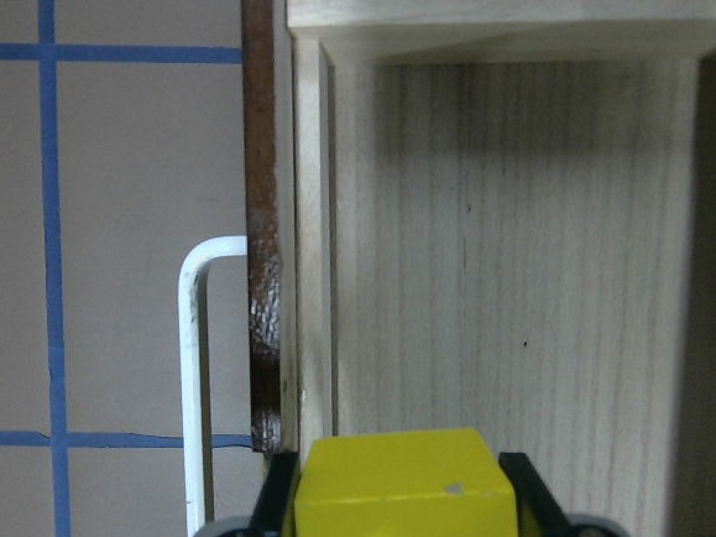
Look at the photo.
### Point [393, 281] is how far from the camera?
0.24 metres, roughly.

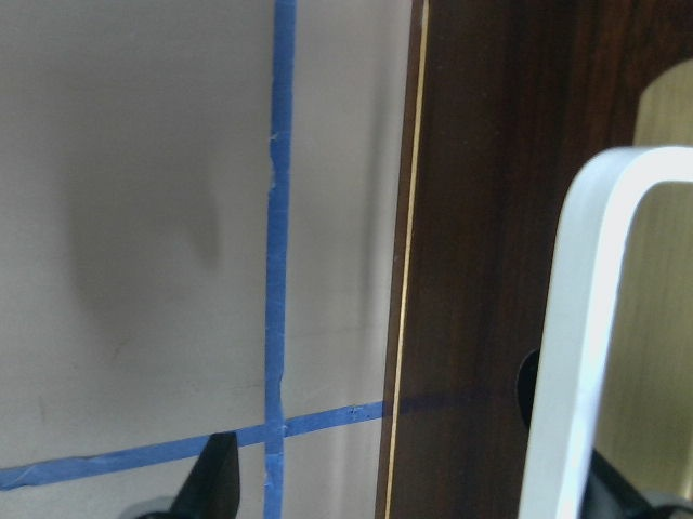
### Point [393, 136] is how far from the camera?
0.26 metres, roughly.

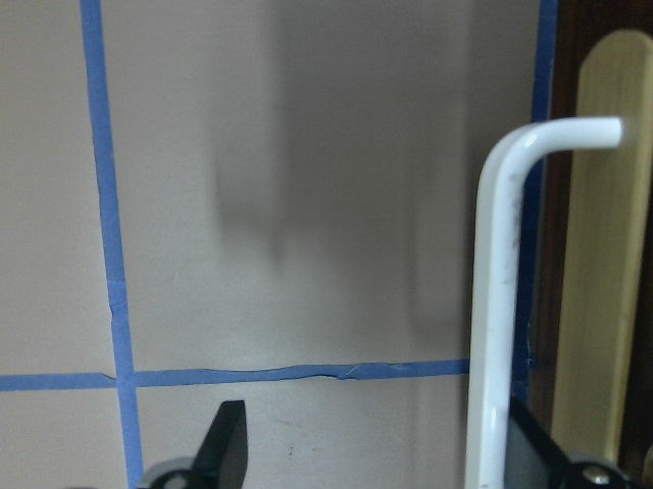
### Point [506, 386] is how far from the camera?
0.16 metres, roughly.

